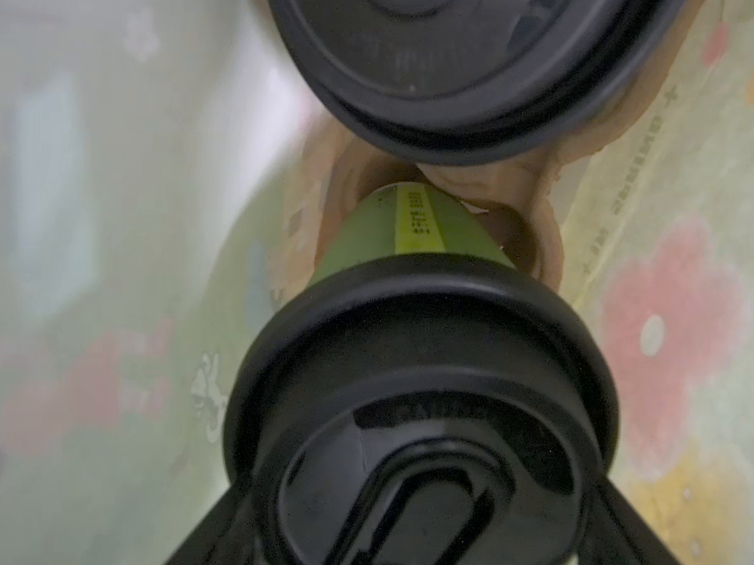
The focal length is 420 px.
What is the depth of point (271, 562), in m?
0.078
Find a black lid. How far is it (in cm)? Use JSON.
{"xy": [421, 423], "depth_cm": 7.3}
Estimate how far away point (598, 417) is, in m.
0.089
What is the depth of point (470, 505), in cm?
7.7
